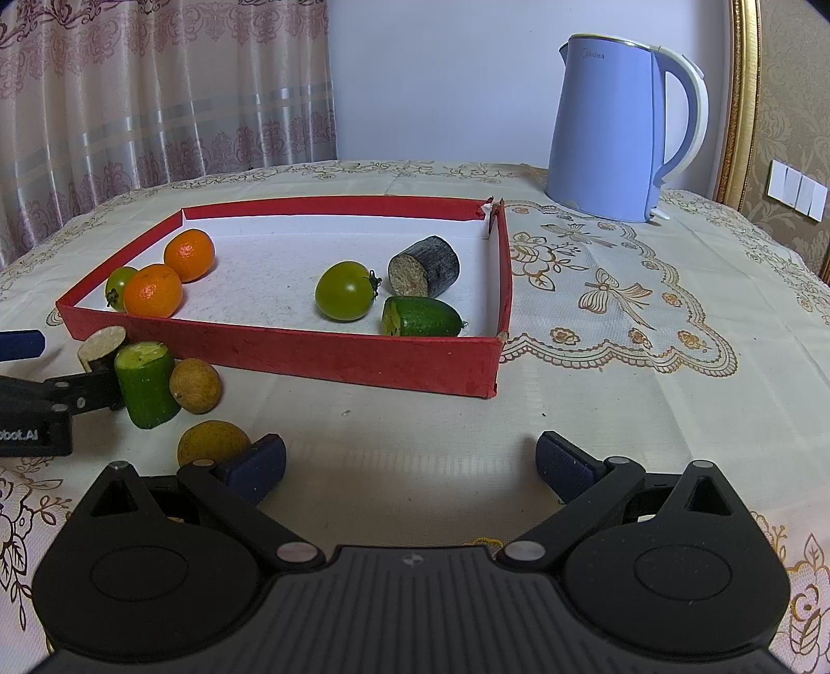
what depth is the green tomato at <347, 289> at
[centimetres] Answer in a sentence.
In camera coordinates, the green tomato at <347, 289> has a depth of 21.3 cm.
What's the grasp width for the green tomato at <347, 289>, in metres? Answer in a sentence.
The real-world width of the green tomato at <347, 289> is close to 0.034 m.
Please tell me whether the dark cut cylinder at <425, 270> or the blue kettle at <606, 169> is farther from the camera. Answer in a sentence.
Of the dark cut cylinder at <425, 270> and the blue kettle at <606, 169>, the more distant from the viewpoint is the blue kettle.
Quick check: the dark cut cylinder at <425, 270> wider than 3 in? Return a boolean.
false
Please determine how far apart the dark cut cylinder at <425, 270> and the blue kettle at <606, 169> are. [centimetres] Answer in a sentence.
Measured in 3D, the distance from the dark cut cylinder at <425, 270> to the blue kettle at <606, 169> is 31.5 cm.
